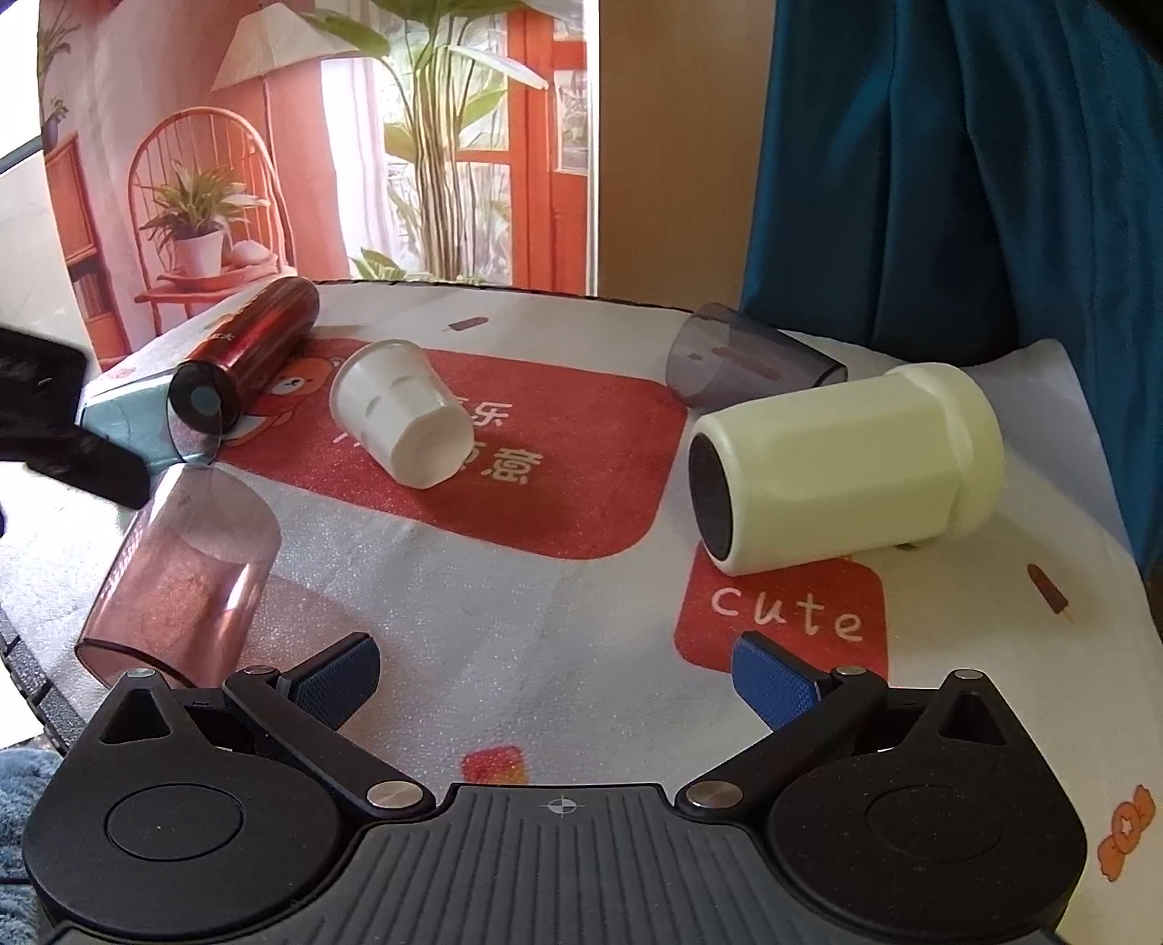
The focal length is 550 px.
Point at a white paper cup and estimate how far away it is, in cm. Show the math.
Location: (389, 398)
Endpoints: (361, 444), (445, 385)
Size in pixels = sqrt((445 - 361)**2 + (444 - 385)**2) = 103 px
Real size ~ 5.3 cm
Depth = focal length * real size / size in pixels = 550 * 5.3 / 103 = 28.3 cm
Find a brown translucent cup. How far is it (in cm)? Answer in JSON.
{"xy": [155, 592], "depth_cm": 15.9}
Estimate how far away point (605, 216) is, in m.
0.639
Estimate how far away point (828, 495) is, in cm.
18.7
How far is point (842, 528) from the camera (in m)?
0.194
